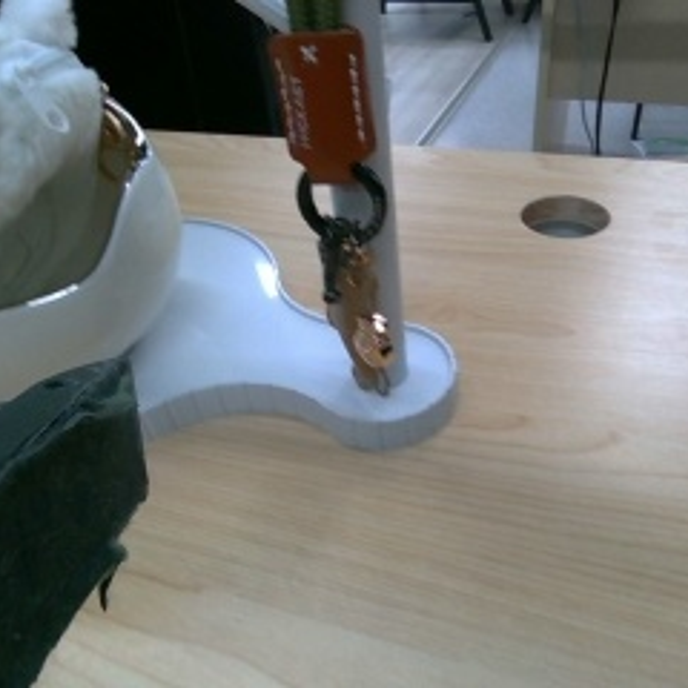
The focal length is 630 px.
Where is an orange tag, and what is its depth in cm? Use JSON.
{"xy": [316, 55], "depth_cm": 15.9}
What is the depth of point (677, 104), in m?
1.320
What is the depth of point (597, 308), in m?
0.289
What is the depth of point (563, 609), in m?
0.181
